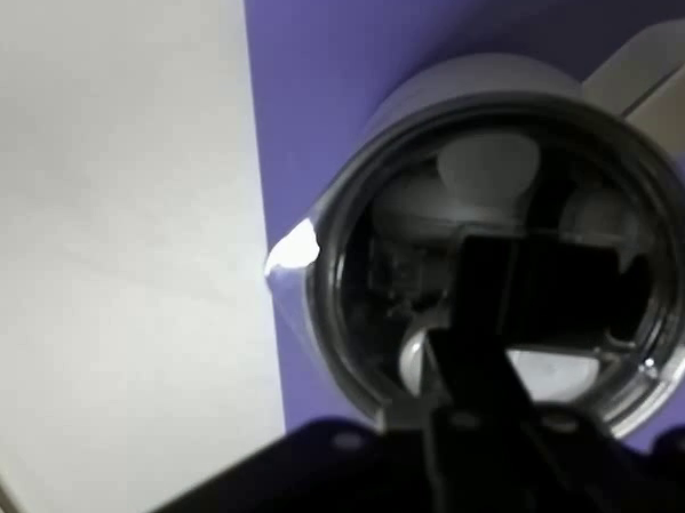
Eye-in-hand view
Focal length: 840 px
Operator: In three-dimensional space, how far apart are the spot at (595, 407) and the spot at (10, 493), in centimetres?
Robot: 24.5 centimetres.
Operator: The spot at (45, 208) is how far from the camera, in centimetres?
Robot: 28.9 centimetres.
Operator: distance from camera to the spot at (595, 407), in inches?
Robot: 7.3 inches.
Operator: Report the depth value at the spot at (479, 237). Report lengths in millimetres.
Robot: 181 millimetres.
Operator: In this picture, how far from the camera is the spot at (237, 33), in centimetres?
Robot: 26.4 centimetres.
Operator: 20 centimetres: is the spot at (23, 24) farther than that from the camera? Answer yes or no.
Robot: Yes.
